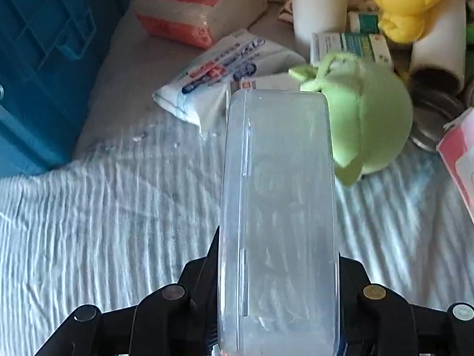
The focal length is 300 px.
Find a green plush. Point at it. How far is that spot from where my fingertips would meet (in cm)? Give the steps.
Where the fingertips would meet: at (274, 235), depth ≈ 13.1 cm
Green plush: at (366, 121), depth ≈ 14.2 cm
Forward = object depth − fingertip depth = 14.2 − 13.1 = 1.1 cm
Right of the fingertips ≈ 4.5 cm
Down from the fingertips ≈ -5.2 cm
Total distance = √(forward² + right² + down²) = √(1.1² + 4.5² + (-5.2)²) = 7.0 cm
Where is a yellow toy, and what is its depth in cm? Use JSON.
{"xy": [410, 2], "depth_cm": 17.0}
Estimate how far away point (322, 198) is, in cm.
8.5
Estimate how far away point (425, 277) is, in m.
0.153
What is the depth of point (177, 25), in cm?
25.2
